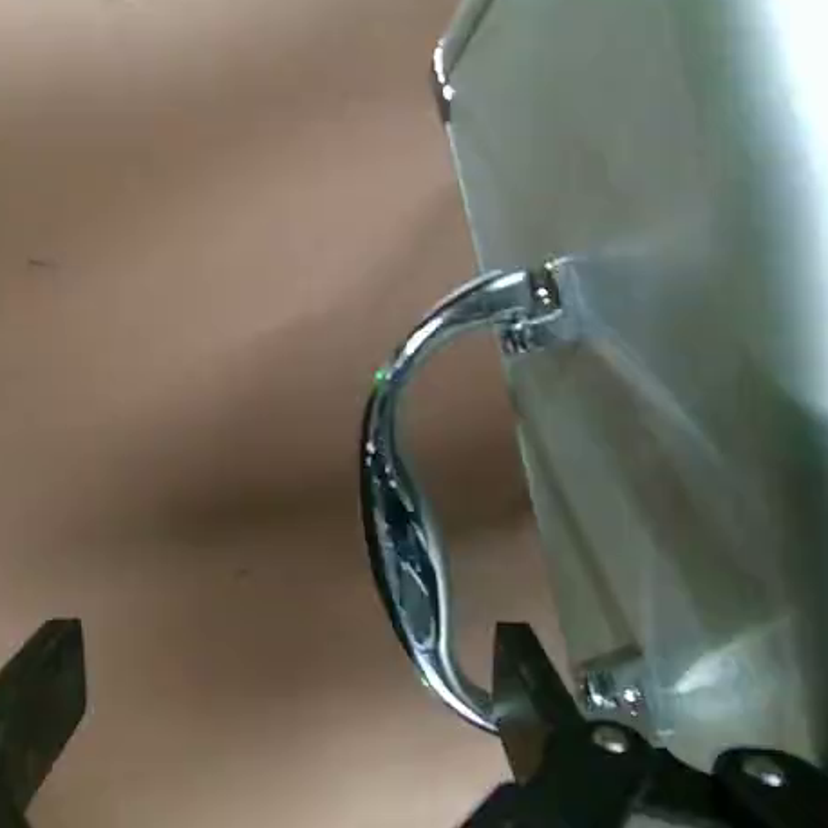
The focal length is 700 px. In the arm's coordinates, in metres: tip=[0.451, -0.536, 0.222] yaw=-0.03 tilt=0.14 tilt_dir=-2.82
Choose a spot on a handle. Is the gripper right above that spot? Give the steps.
Handle: pixel (402, 523)
Going straight down, the gripper lands at: (377, 429)
Gap right in the picture ~ 0.022 m
Gap up in the picture ~ 0.019 m (measured in the arm's xy plane; from this camera angle, the point appears below the landing spot)
Picture right, in the arm's axes = (cos(yaw), sin(yaw)) = (cos(-0.03), sin(-0.03)) = (1.000, -0.030)
Picture up, in the arm's axes = (-sin(yaw), cos(yaw)) = (0.030, 1.000)
Move = gap right * picture right + gap up * picture up = 0.022 * (1.000, -0.030) + 0.019 * (0.030, 1.000) = (0.023, 0.018) m
Goal = tip + move = (0.451, -0.536) + (0.023, 0.018) = (0.474, -0.518) m
Distance to move = sqrt(0.023**2 + 0.018**2) = 0.029 m
Lined up (within 0.02 m)? 0.029 >= 0.02, so no
